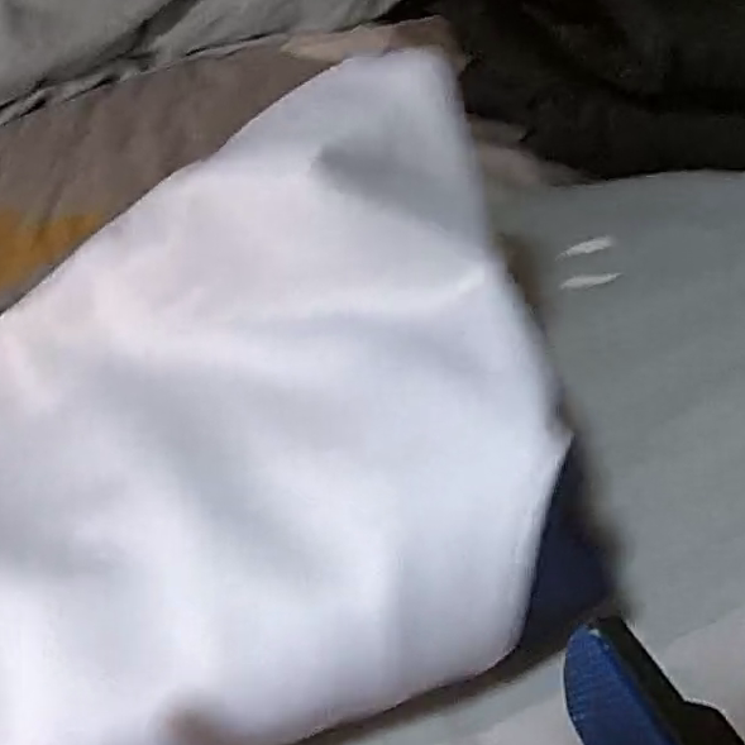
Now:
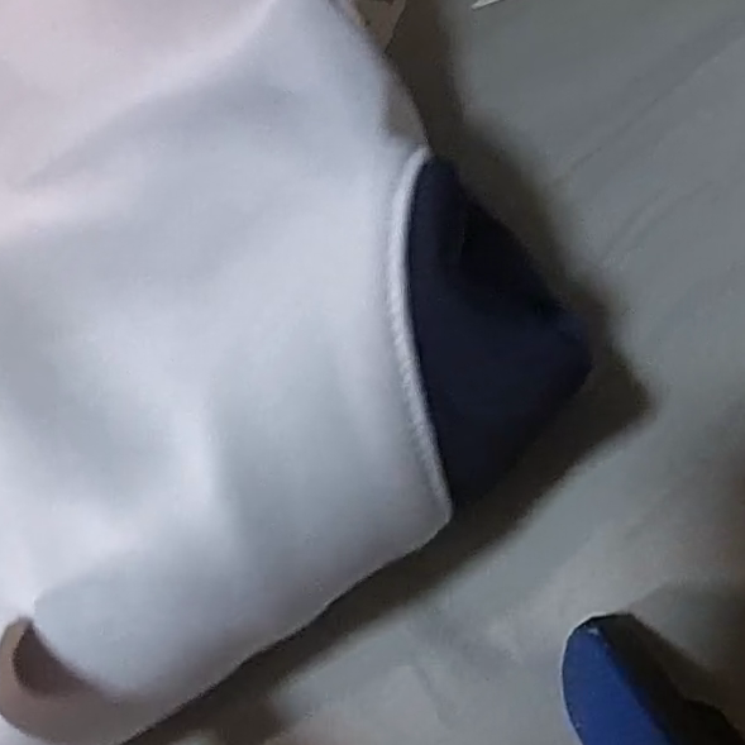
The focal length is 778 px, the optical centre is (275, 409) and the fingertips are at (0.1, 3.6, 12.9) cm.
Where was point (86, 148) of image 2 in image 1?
[289, 323]
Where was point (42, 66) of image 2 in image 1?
[272, 244]
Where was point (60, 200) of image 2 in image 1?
[250, 351]
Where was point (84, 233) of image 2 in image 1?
[274, 388]
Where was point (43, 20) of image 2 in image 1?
[286, 212]
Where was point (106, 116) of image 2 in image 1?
[316, 308]
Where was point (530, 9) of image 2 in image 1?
[606, 302]
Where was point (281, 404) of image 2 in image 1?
[439, 573]
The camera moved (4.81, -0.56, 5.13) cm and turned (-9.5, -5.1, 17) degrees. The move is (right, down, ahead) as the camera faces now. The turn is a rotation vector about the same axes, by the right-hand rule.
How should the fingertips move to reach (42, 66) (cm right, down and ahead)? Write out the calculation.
In image 1: (272, 244)
Lens distortion: too large to triangulate
Depth by eye ≈ 15.0 cm
Right of the camera ≈ -5.0 cm
Down from the camera ≈ -7.4 cm
From the fingertips = (right, down, depth) − fingertips = (-5.0, -7.4, 15.0) − (0.1, 3.6, 12.9) = (-5.1, -11.0, 2.1) cm
Between the fingers? no
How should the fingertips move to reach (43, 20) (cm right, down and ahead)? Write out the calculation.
In image 1: (286, 212)
Lens distortion: too large to triangulate
Depth by eye ≈ 14.5 cm
Right of the camera ≈ -4.9 cm
Down from the camera ≈ -8.2 cm
From the fingertips = (right, down, depth) − fingertips = (-4.9, -8.2, 14.5) − (0.1, 3.6, 12.9) = (-5.0, -11.8, 1.6) cm
Between the fingers? no
